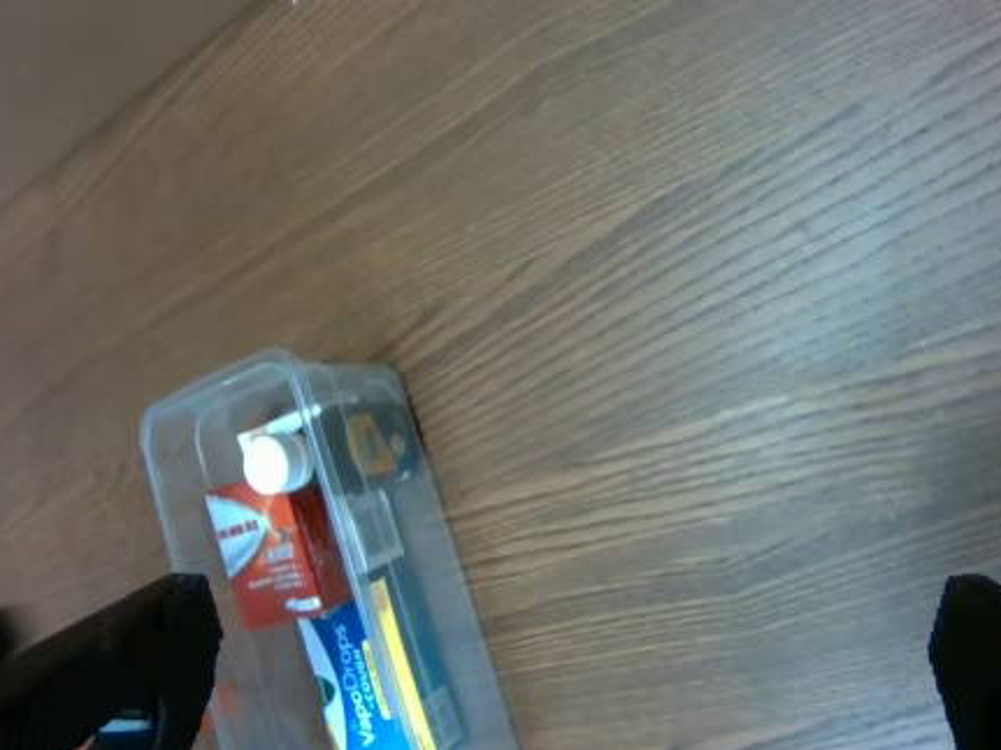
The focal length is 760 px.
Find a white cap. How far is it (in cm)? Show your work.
Location: (275, 456)
Opposite edges: (275, 434), (280, 489)
Size in the image = √((280 − 275)² + (489 − 434)²) = 55 px
Physical size ≈ 3.2 cm
Depth = focal length × physical size / size in the image = 760 × 3.2 / 55 = 44.2 cm
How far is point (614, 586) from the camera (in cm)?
42.8
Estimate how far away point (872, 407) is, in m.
0.367
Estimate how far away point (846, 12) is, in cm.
36.6
